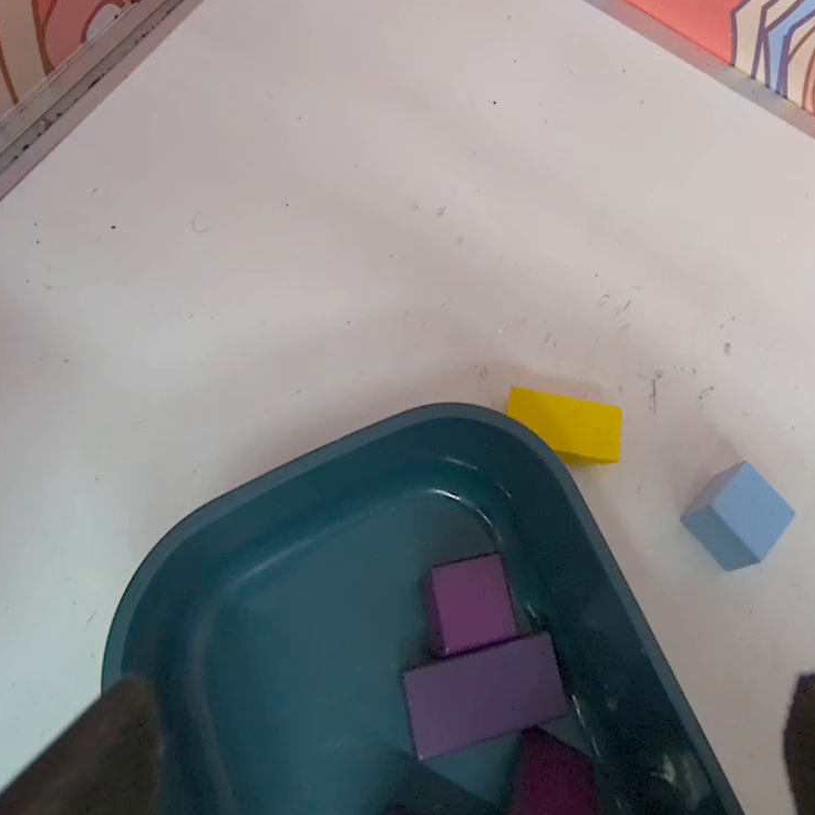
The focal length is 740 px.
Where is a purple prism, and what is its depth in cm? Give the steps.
Pixel: (485, 692)
Opposite edges: (407, 717), (557, 670)
Span in pixels = sqrt((557 - 407)^2 + (717 - 670)^2) = 157 px
Actual span ≈ 6.1 cm
Depth = focal length * actual span / span in pixels = 740 * 6.1 / 157 = 28.8 cm
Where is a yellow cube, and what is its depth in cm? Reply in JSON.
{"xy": [581, 430], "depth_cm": 33.8}
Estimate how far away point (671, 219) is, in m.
0.417
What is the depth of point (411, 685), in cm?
28.2
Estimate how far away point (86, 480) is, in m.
0.298
